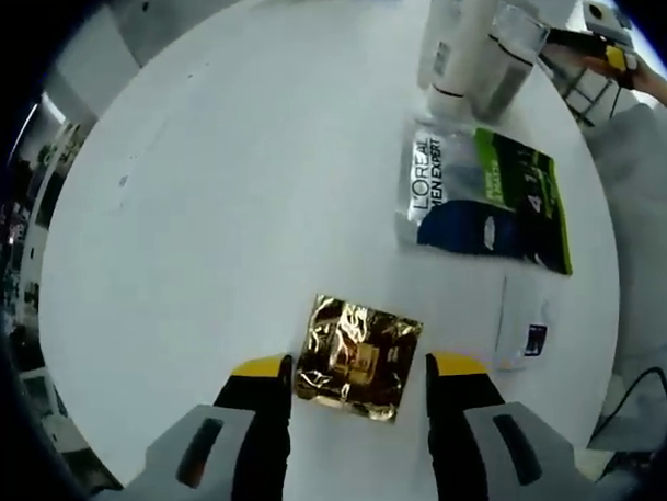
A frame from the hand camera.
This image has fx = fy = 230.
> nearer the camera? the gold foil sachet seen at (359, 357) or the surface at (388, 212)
Looks like the gold foil sachet seen at (359, 357).
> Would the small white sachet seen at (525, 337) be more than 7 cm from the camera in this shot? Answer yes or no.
yes
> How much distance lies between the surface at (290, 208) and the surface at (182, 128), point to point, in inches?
It comes to 7.4 in.
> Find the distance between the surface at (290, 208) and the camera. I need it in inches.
About 5.8 in from the camera.
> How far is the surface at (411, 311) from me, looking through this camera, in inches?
The camera is 4.9 in from the surface at (411, 311).
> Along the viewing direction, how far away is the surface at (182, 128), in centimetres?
The depth is 19.3 cm.
